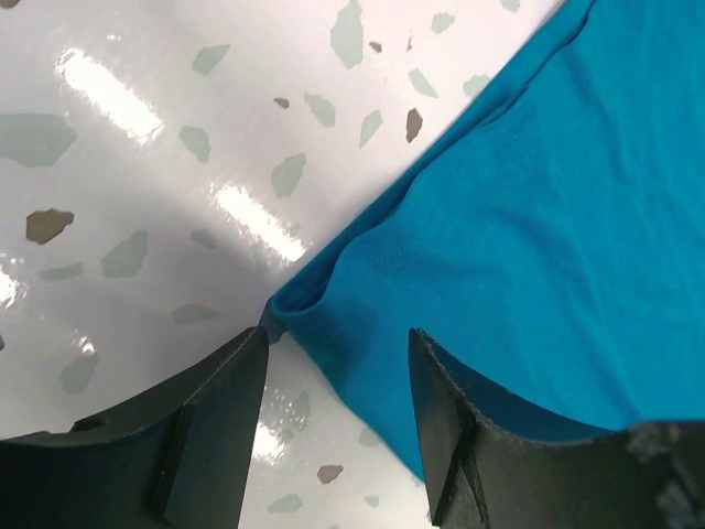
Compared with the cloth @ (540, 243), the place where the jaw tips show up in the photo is lower.
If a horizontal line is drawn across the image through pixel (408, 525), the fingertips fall above it.
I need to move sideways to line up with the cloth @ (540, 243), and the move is 10 cm right.
